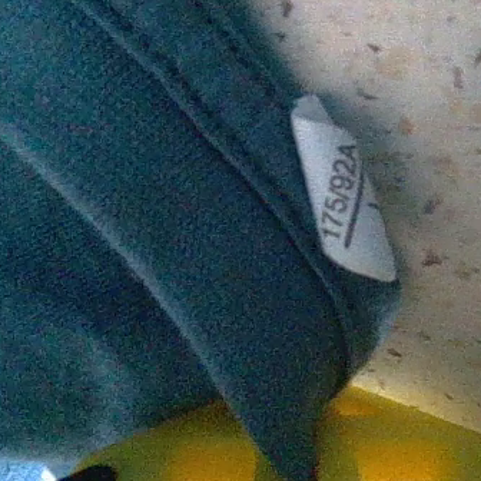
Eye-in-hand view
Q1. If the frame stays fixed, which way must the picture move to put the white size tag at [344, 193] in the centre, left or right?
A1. left

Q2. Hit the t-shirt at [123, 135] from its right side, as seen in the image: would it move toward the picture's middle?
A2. no

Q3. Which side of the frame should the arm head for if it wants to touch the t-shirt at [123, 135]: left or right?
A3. left

